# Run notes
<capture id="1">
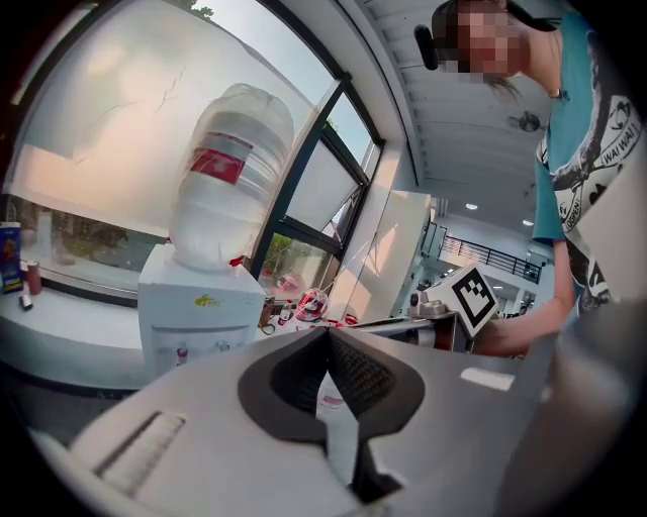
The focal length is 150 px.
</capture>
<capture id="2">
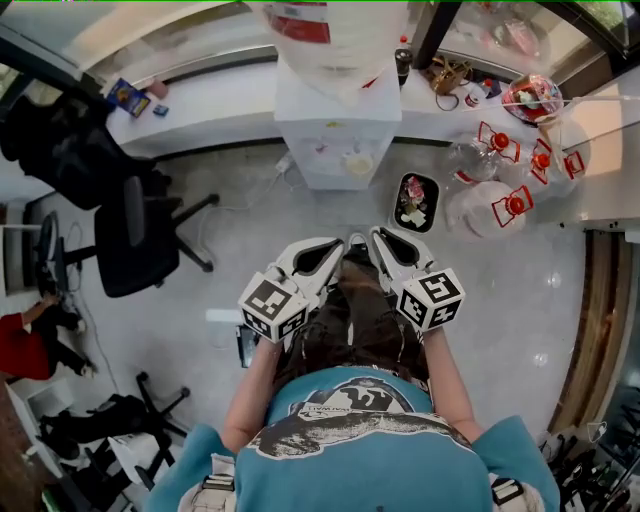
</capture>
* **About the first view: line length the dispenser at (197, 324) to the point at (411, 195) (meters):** 1.7
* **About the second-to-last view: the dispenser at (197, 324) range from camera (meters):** 0.3
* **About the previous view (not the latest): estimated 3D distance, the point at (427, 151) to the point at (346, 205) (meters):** 1.6
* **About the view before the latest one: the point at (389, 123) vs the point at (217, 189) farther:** point at (389, 123)
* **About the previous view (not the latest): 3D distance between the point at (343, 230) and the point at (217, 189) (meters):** 1.4
